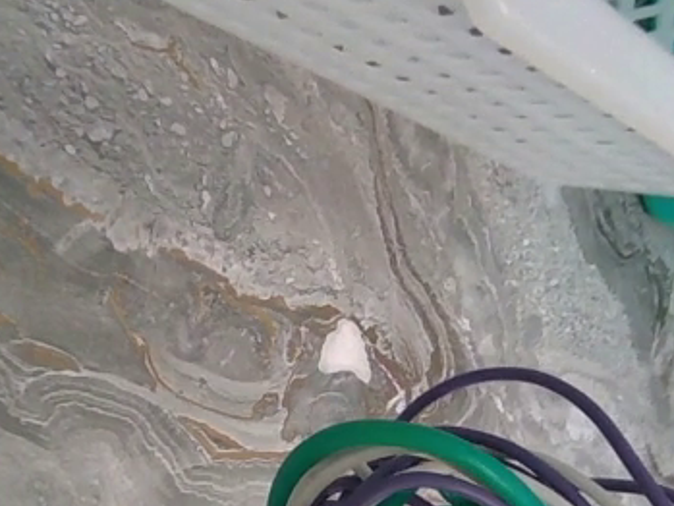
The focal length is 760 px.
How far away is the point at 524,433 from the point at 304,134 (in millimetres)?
142

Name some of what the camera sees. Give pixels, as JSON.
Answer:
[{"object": "green strand", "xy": [393, 433]}]

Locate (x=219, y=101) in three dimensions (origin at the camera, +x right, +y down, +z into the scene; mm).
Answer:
(-32, -41, 207)

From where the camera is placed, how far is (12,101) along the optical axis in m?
0.17

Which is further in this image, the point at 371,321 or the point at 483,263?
the point at 483,263

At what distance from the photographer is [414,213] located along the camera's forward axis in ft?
0.84

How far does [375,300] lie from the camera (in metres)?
0.24

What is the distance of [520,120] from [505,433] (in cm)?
12.0

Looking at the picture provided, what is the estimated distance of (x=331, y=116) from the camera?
235 mm

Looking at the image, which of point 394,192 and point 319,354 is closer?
point 319,354

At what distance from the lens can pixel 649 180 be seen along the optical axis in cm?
24.1

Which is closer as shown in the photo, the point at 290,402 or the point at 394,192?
the point at 290,402

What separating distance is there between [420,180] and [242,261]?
79 mm

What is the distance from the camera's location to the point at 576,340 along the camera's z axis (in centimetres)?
31.4

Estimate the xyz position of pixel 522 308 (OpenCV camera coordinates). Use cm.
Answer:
(6.8, 2.1, 29.1)

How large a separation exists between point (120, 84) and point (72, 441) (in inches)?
3.46

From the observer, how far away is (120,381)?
0.583 ft

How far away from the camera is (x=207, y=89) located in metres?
0.20
